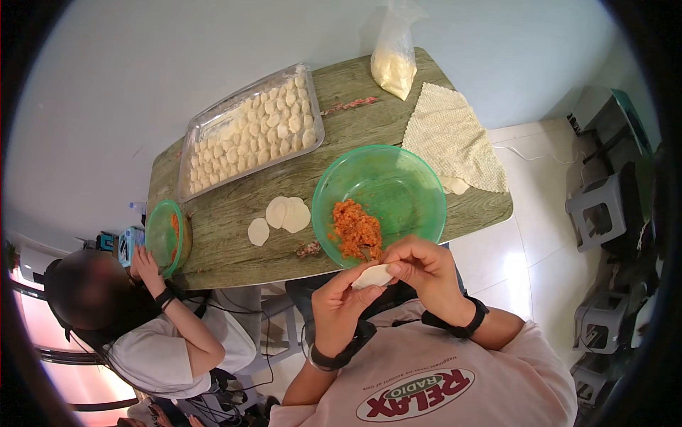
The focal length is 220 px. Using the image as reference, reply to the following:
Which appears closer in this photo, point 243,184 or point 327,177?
point 327,177

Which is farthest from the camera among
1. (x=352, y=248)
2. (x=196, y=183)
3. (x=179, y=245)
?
(x=196, y=183)

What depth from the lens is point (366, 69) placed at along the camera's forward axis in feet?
1.828

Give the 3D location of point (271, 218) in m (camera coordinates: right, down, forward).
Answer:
(-0.152, 0.031, 0.491)

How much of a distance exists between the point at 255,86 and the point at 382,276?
0.685 m

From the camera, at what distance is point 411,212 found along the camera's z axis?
1.388 feet

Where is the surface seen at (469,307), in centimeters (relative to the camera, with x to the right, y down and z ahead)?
(16.6, 12.9, 21.5)

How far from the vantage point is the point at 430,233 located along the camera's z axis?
35.2 cm

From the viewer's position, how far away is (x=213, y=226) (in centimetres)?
53.3

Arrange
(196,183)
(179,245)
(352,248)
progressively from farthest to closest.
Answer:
(196,183) → (179,245) → (352,248)

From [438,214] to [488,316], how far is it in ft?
0.632

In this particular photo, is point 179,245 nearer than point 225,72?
Yes

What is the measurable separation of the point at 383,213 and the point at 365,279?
0.208m

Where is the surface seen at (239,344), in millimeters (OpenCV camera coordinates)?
(-309, 446, 542)

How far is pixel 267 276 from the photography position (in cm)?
45.9

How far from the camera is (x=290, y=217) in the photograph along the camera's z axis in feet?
1.551

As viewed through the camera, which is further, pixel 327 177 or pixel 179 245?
pixel 179 245

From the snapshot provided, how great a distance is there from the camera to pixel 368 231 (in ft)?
1.349

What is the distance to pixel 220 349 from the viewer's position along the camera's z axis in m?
0.401

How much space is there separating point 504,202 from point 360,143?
1.200ft

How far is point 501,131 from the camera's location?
1.076 metres

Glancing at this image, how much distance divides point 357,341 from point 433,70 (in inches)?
26.94

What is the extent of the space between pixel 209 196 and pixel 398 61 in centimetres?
64.6
